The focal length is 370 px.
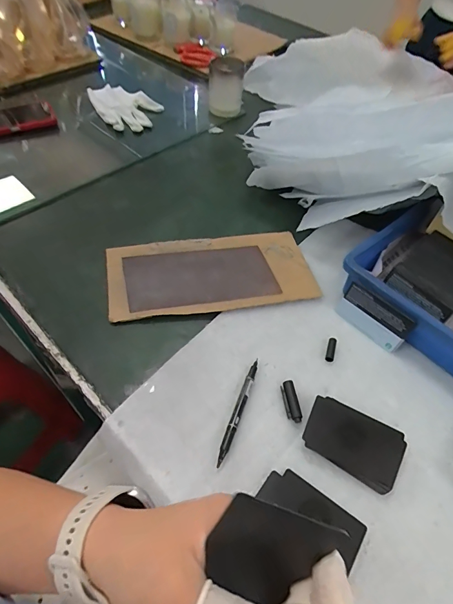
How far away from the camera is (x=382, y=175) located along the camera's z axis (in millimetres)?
471

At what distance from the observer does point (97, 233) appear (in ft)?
2.02

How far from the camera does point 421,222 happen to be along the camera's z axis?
0.57 metres

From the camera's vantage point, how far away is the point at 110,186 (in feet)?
1.97

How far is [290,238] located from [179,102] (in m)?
0.40

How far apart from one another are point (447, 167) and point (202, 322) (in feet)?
1.11

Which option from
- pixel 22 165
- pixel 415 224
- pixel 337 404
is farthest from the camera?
pixel 22 165

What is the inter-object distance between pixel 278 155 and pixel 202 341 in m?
0.32

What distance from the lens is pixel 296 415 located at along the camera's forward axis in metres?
0.39

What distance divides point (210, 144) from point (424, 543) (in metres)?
0.68

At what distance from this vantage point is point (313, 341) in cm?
44.7

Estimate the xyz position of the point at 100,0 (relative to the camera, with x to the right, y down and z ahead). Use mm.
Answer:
(-379, -906, 1097)

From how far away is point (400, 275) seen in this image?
0.46m

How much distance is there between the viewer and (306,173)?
536 mm

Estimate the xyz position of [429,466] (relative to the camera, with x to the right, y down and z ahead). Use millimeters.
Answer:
(206, 166, 370)

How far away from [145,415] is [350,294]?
0.28 meters

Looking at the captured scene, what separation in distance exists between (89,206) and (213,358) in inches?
13.68

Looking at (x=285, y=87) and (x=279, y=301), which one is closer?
(x=279, y=301)

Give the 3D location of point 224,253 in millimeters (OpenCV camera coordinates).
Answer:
(-2, -69, 528)

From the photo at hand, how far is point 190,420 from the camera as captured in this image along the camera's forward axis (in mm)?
388

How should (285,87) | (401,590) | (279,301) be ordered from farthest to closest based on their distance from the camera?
(285,87) > (279,301) > (401,590)

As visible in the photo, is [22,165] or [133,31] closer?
[22,165]

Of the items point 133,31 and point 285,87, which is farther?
point 133,31
